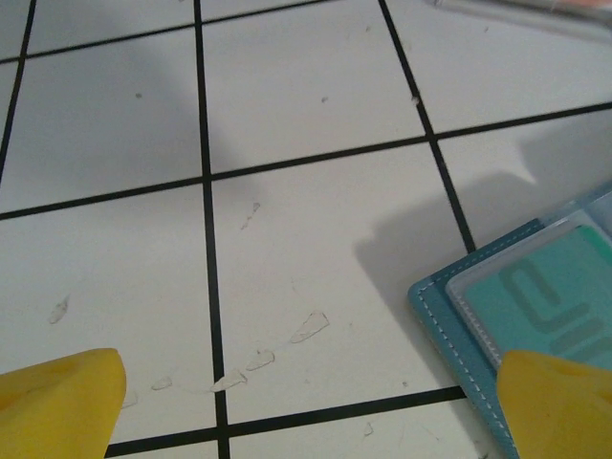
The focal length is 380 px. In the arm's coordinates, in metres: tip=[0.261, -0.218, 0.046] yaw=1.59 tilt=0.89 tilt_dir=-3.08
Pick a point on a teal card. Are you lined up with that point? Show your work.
Teal card: pixel (547, 301)
Where the gripper would land if it went straight down: (315, 378)
Error right in the picture ~ 0.077 m
Error up in the picture ~ 0.023 m
Picture right, in the arm's axes = (cos(yaw), sin(yaw)) = (cos(1.59), sin(1.59)) = (-0.019, 1.000)
Picture up, in the arm's axes = (-sin(yaw), cos(yaw)) = (-1.000, -0.019)
Move = error right * picture right + error up * picture up = 0.077 * (-0.019, 1.000) + 0.023 * (-1.000, -0.019) = (-0.024, 0.077) m
Goal = tip + move = (0.261, -0.218) + (-0.024, 0.077) = (0.237, -0.141) m
Distance to move = sqrt((-0.024)**2 + 0.077**2) = 0.081 m
Lined up (within 0.02 m)? 0.081 >= 0.02, so no
